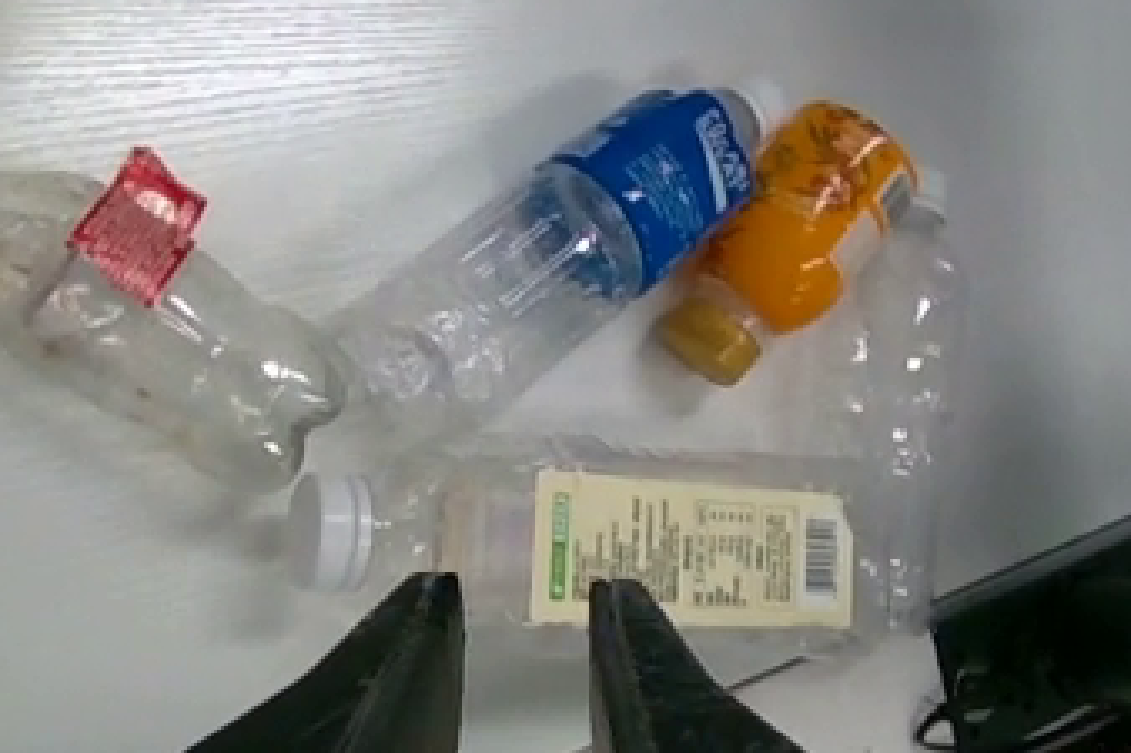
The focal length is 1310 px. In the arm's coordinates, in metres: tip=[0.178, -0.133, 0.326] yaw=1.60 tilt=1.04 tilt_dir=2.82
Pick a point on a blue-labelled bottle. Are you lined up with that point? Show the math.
Blue-labelled bottle: pixel (476, 319)
Spot straight below the gripper: (53, 560)
Error right in the picture ≈ 0.143 m
Error up in the picture ≈ 0.087 m
Picture right, in the arm's axes = (cos(yaw), sin(yaw)) = (cos(1.60), sin(1.60)) = (-0.029, 1.000)
Picture up, in the arm's axes = (-sin(yaw), cos(yaw)) = (-1.000, -0.029)
Move = error right · picture right + error up · picture up = 0.143 · (-0.029, 1.000) + 0.087 · (-1.000, -0.029) = (-0.091, 0.140) m
New position = tip + move = (0.178, -0.133) + (-0.091, 0.140) = (0.087, 0.007) m
Length of the move = √((-0.091)² + 0.140²) = 0.167 m
Lined up (within 0.02 m)? 0.167 ≥ 0.02, so no
